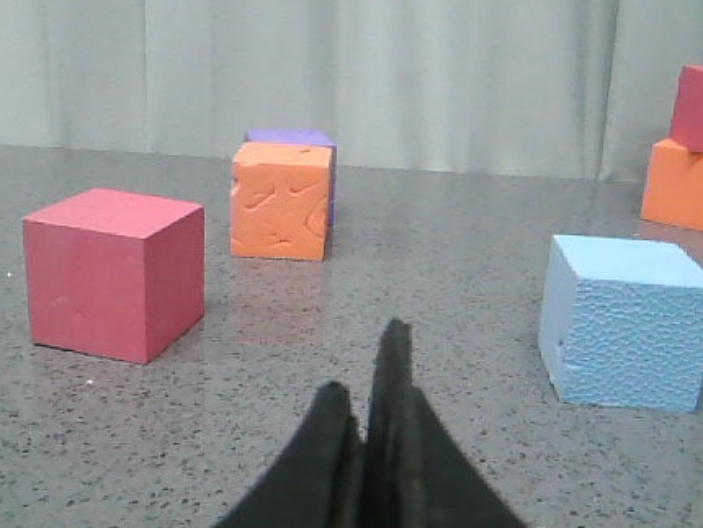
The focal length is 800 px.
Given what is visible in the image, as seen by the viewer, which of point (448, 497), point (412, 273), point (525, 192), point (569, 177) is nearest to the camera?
point (448, 497)

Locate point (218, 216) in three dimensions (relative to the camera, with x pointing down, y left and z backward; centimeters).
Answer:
(-3.5, 9.9, -60.0)

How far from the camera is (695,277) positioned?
0.341 m

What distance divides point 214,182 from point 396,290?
278 millimetres

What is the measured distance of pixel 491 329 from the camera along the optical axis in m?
0.425

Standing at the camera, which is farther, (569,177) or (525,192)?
(569,177)

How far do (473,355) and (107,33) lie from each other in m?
0.529

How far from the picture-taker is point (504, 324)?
1.422ft

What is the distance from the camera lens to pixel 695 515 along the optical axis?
281 millimetres

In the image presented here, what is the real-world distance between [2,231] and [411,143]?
38.7 centimetres

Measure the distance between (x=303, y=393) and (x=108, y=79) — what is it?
0.521 m

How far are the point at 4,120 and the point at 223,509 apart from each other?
2.036 feet

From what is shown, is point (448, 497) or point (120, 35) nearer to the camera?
point (448, 497)

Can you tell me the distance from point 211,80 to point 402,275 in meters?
0.363

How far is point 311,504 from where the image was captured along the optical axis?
0.084 meters

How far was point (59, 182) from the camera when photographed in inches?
26.26

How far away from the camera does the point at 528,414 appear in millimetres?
342

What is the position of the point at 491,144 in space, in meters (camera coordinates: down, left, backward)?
(-0.117, -0.137, -0.778)

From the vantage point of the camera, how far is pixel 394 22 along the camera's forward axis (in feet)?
2.447

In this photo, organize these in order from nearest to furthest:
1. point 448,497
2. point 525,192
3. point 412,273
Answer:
point 448,497 → point 412,273 → point 525,192

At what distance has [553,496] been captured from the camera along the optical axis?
0.944 ft

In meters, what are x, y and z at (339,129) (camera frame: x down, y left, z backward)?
(-0.131, 0.012, -0.780)
